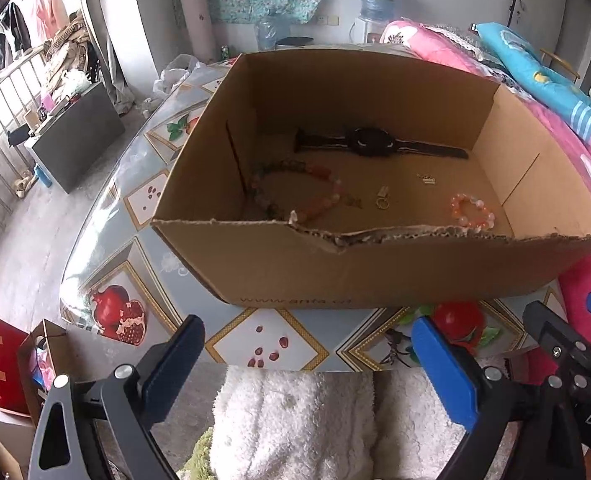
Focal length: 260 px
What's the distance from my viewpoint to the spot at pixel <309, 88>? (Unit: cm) 24.3cm
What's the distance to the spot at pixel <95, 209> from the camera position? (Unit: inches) 10.3in
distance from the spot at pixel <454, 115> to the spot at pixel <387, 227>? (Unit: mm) 182mm
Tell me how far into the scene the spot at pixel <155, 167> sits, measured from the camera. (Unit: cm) 28.9cm
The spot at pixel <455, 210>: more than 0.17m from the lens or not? Yes
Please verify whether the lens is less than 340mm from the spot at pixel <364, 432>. Yes
